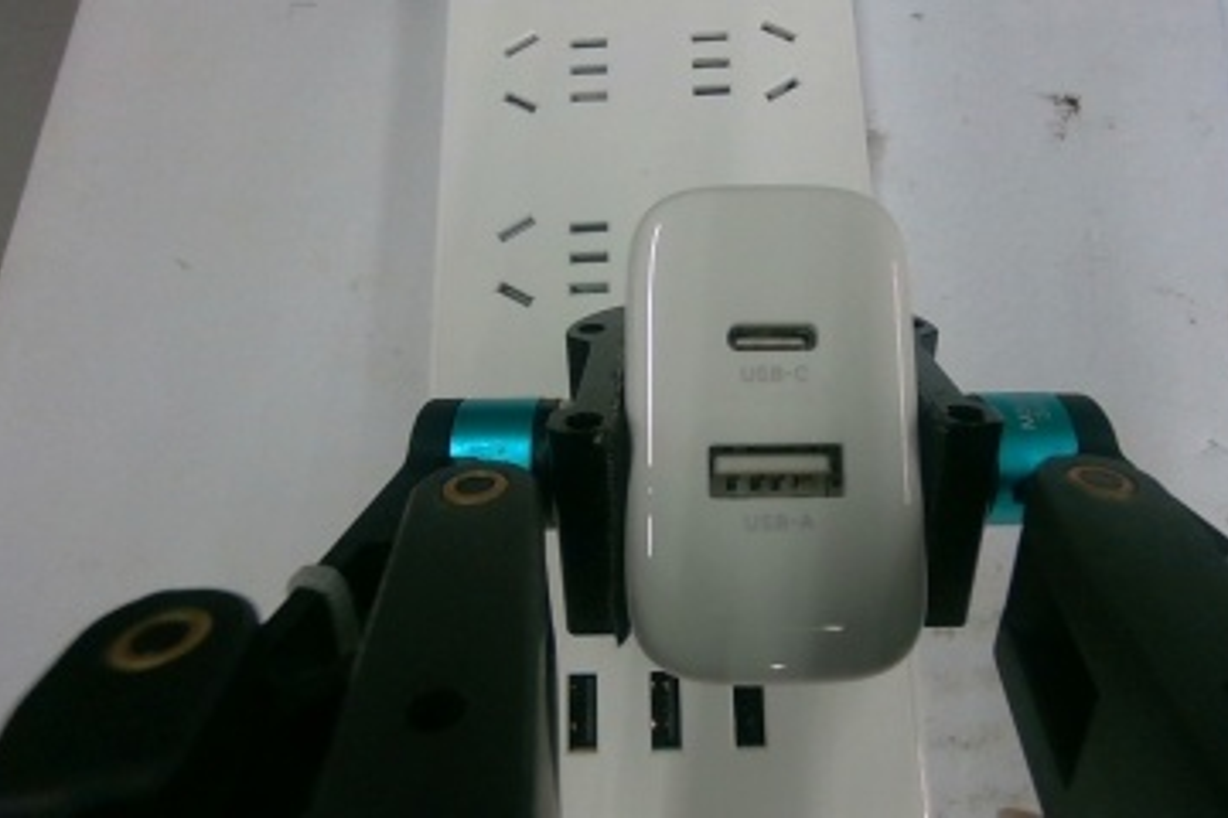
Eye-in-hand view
Q: If the photo were rotated 90 degrees clockwise, which would be further left: the white power strip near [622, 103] or the white charger?
A: the white charger
Q: Which of the white power strip or the white charger would a ball rolled straight from the camera at constant speed take longer to hit, if aimed at each in turn?
A: the white power strip
